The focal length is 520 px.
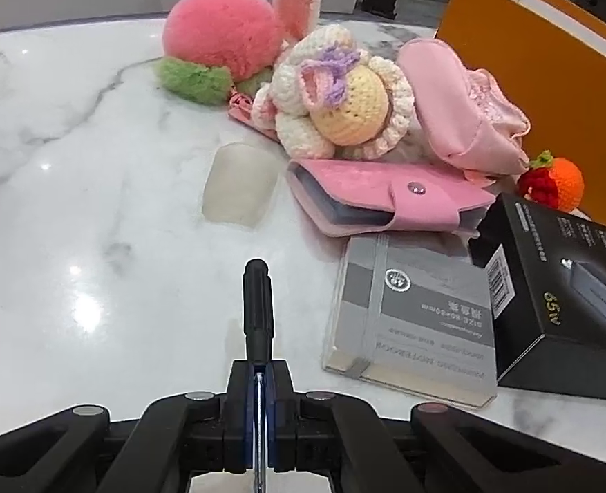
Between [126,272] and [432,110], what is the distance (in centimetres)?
19.8

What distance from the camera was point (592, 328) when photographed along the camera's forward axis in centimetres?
22.1

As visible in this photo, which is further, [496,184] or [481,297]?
[496,184]

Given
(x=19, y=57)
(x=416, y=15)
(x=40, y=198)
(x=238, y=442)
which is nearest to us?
(x=238, y=442)

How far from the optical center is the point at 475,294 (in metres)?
0.260

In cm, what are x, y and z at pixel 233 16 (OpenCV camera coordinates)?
(-4.4, -15.3, 31.8)

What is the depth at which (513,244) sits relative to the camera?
255mm

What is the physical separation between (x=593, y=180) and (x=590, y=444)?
0.223 metres

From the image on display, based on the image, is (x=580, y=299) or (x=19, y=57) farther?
(x=19, y=57)

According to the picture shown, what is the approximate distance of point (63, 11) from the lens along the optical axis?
4.012 feet

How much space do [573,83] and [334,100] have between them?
0.691 ft

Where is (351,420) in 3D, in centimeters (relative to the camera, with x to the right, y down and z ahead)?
(0.9, 3.2, 9.2)

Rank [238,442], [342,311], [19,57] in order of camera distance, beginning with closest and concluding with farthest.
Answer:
1. [238,442]
2. [342,311]
3. [19,57]

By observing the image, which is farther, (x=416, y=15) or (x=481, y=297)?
(x=416, y=15)

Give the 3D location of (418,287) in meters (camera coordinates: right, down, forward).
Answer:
(0.058, 0.020, 0.252)

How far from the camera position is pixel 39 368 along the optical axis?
188mm

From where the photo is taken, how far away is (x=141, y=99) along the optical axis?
0.335 meters

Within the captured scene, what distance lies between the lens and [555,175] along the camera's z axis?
0.339 meters

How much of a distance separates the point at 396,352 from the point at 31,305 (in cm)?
16.4

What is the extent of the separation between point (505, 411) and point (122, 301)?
0.190m

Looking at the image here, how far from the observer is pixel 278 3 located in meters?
0.314

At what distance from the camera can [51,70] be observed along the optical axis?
33.8 cm

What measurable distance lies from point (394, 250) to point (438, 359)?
0.064 m
